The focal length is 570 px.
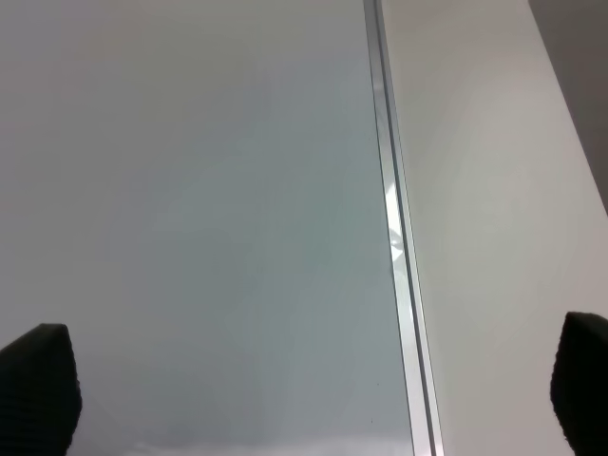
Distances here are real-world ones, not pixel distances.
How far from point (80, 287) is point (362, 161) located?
26.2 cm

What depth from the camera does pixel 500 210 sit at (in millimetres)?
494

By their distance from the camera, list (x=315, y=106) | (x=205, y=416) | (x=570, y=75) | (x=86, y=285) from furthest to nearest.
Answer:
(x=570, y=75) > (x=315, y=106) > (x=86, y=285) > (x=205, y=416)

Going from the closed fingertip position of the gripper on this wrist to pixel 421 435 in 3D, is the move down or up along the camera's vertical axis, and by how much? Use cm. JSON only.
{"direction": "down", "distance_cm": 10.2}

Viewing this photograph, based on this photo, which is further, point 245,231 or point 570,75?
point 570,75

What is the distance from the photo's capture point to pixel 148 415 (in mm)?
381

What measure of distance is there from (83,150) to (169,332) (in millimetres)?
202

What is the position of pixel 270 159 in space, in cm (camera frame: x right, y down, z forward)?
(-2.9, -6.6, 52.3)

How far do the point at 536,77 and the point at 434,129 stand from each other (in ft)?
0.465

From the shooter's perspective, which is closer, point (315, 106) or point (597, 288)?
point (597, 288)

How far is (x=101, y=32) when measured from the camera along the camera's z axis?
62.0 centimetres

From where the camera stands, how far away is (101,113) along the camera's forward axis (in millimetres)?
544

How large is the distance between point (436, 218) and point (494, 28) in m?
0.298

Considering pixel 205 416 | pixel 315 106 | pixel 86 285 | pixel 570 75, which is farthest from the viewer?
pixel 570 75

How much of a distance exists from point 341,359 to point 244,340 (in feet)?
0.233

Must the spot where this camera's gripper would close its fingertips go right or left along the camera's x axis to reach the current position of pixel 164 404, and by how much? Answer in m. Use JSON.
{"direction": "left", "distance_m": 0.096}

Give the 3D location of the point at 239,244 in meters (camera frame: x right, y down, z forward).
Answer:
(-0.050, 0.010, 0.466)

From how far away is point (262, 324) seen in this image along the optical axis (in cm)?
42.3

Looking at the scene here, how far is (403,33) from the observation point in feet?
2.150

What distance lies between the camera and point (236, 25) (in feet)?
2.096

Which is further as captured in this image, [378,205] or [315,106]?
[315,106]

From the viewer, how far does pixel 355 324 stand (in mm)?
423

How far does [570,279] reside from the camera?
450mm

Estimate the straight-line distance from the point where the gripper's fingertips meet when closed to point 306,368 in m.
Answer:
0.289

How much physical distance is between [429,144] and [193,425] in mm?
330

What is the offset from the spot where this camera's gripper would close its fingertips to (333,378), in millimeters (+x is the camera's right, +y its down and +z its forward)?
(18, 71, 277)

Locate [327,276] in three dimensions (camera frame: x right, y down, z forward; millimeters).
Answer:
(20, 35, 448)
